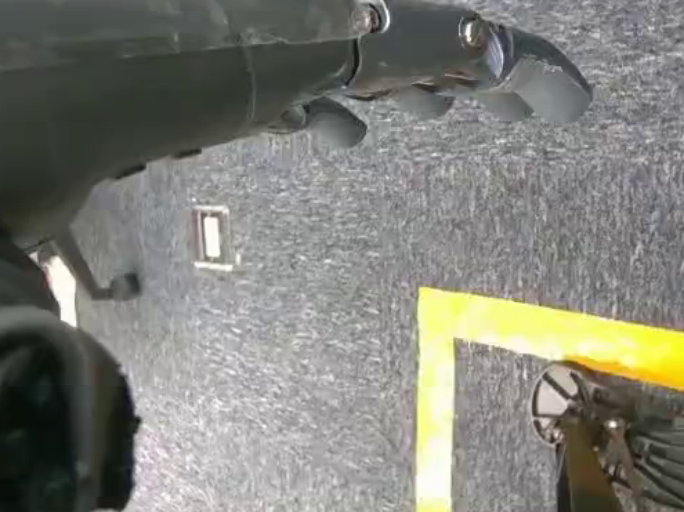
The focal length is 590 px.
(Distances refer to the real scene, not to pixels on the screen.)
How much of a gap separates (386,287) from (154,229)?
0.519 metres

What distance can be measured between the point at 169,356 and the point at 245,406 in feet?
0.685

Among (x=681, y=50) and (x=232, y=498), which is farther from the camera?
(x=232, y=498)

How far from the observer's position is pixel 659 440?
20.80 inches

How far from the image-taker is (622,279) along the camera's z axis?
0.550 m

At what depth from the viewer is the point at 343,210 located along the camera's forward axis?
794 mm

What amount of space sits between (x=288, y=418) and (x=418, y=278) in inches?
13.59

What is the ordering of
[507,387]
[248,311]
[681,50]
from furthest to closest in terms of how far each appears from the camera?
1. [248,311]
2. [507,387]
3. [681,50]

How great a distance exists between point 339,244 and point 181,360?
0.445 metres

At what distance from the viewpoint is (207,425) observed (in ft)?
3.510

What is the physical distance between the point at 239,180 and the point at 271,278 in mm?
157

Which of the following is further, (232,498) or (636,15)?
(232,498)

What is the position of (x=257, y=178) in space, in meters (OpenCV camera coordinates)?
(-0.119, -0.114, 0.903)

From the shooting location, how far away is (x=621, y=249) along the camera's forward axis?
0.546m

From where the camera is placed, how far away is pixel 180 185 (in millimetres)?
1037

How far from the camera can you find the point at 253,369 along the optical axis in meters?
0.966

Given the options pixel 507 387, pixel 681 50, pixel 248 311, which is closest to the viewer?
pixel 681 50

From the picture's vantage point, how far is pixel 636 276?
539 millimetres

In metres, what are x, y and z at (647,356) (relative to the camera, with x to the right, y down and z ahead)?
(0.299, 0.100, 0.540)

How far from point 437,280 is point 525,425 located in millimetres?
197

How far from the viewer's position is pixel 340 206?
0.798 m

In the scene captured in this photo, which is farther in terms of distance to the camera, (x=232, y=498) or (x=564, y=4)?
(x=232, y=498)

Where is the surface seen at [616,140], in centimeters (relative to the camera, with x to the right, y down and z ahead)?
(26.4, -11.3, 53.6)
